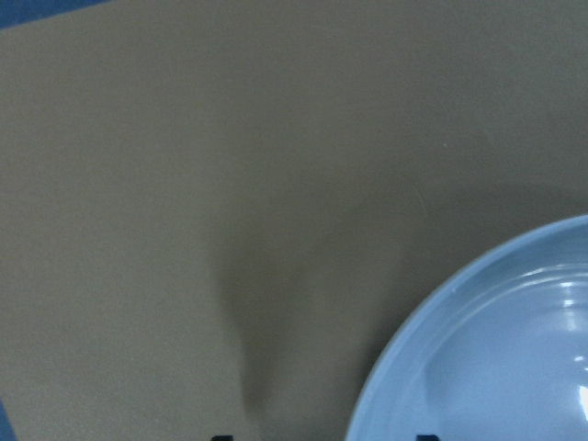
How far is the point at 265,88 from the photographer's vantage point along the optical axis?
6.02 inches

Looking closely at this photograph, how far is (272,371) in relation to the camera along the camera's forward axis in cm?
16.5

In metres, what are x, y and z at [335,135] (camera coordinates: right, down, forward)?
(0.015, -0.032, 0.157)

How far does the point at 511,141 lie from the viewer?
164mm

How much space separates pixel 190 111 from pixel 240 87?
20 mm

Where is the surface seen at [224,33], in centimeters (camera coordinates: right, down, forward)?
(-2.4, -6.6, 14.9)

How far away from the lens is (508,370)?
6.46 inches

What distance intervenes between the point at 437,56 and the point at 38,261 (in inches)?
6.41

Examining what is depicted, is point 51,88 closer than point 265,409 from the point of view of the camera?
Yes

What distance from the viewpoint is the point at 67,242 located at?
0.15 meters

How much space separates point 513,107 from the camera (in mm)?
162

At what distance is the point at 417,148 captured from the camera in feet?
0.53

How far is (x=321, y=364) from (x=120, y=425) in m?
0.08

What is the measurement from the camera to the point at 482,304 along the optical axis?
15.9cm

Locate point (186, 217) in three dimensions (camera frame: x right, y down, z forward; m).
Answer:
(-0.039, -0.002, 0.155)

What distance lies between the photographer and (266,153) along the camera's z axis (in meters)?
0.15

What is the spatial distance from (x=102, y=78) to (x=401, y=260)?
0.415ft

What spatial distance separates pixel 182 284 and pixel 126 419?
57 millimetres

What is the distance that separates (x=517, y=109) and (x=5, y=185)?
18.9 centimetres
